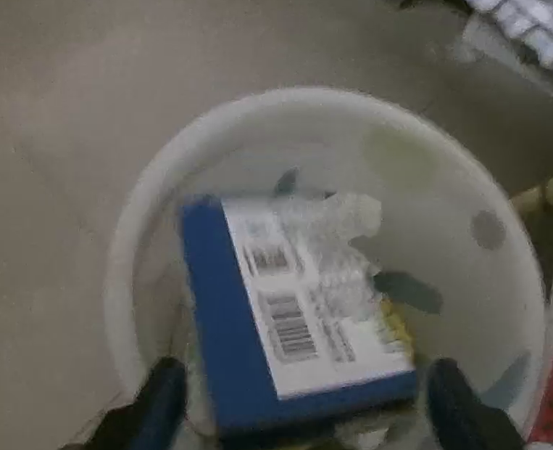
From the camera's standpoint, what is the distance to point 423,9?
79.1 centimetres

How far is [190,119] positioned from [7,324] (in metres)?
0.34

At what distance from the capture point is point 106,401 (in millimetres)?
391

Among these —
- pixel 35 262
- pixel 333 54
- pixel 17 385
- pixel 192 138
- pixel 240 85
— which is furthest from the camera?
pixel 333 54

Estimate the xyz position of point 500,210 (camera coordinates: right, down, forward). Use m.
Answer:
(0.105, -0.008, 0.192)

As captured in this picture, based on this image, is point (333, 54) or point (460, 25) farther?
point (460, 25)

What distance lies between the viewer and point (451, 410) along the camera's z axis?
8.6cm

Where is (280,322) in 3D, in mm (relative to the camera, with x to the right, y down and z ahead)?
(1, 23, 106)

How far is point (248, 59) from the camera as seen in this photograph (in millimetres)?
633

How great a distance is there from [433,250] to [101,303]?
343 millimetres

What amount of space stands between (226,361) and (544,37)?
508mm

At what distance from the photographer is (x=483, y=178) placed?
0.648ft

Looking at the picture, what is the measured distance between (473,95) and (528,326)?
625 mm

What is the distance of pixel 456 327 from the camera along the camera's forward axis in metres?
0.23

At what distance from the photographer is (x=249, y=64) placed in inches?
24.74

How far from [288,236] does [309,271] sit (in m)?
0.01

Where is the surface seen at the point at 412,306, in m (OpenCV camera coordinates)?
(0.083, 0.050, 0.263)

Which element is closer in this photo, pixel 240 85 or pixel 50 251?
pixel 50 251

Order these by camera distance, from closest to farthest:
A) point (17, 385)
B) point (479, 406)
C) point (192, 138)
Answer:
1. point (479, 406)
2. point (192, 138)
3. point (17, 385)

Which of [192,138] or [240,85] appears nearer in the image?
[192,138]

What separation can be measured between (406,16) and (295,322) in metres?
0.82

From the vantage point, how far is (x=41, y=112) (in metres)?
0.54

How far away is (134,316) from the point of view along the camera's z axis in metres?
0.14
